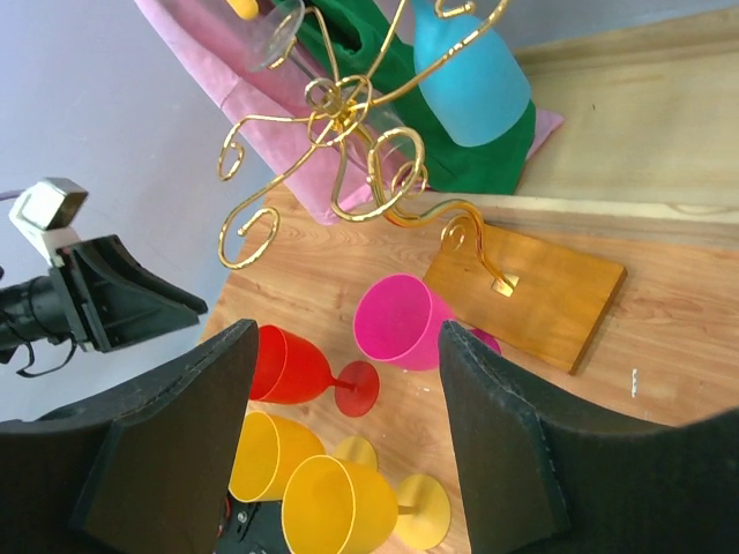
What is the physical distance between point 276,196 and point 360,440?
52.9 cm

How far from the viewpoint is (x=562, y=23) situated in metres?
0.60

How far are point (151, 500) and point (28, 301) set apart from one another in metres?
0.41

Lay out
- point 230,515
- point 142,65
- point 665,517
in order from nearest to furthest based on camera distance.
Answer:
point 665,517, point 230,515, point 142,65

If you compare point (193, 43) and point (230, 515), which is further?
point (230, 515)

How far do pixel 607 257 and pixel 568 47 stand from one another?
270 mm

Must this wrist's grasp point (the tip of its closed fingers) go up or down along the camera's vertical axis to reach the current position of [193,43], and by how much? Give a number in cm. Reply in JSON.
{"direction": "up", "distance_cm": 19.9}

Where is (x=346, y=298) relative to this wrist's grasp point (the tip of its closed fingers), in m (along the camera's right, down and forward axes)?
(-0.022, 0.017, 0.530)

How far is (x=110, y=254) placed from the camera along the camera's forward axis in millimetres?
429

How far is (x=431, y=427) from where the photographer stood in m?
0.52

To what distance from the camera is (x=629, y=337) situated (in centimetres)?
43.0

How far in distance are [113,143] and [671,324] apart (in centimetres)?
85.1

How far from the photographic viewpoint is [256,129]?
0.41 metres

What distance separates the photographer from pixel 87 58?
0.72 m

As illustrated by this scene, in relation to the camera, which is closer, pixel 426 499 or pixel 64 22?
pixel 426 499

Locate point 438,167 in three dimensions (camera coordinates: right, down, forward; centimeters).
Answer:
(8.9, -13.0, 55.3)

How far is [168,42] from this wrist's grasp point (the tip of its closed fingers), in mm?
316

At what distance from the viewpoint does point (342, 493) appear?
428 mm

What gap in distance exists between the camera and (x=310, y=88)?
284 mm

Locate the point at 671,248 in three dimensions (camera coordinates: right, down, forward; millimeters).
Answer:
(299, -25, 436)

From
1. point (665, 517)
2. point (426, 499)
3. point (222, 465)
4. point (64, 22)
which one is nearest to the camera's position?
point (665, 517)

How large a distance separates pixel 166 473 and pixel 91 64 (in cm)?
85.5

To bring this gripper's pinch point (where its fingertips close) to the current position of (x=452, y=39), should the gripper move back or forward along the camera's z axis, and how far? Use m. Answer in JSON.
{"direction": "forward", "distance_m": 0.197}

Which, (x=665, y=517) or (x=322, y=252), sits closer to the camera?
(x=665, y=517)

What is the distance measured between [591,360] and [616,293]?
2.80 inches

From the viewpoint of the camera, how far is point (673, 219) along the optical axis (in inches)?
15.76

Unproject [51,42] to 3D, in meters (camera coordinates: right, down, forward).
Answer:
(-0.485, -0.358, 0.686)
